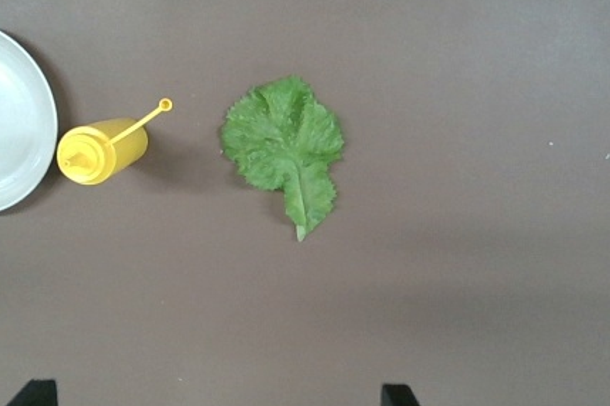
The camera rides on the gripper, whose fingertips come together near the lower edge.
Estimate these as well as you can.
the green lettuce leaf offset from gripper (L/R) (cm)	4.1 to the right
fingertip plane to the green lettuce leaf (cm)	41.5
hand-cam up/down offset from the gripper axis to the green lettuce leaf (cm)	6.7 up
